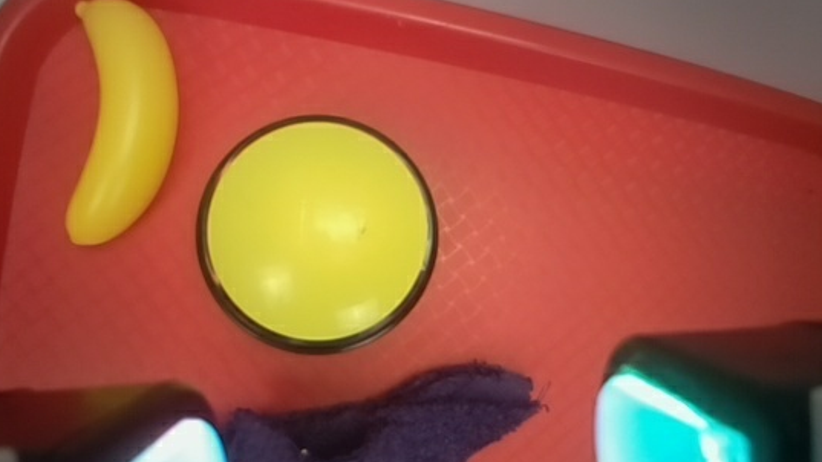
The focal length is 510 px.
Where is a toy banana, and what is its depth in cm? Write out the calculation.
Position in the image: (129, 158)
Edge pixels: (118, 235), (130, 3)
Size in the image = sqrt((130 - 118)**2 + (235 - 3)**2) = 232 px
True size ~ 8.1 cm
Depth = focal length * true size / size in the image = 510 * 8.1 / 232 = 17.8 cm
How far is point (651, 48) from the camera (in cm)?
20.5
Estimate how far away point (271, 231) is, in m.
0.16
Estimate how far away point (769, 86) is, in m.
0.22
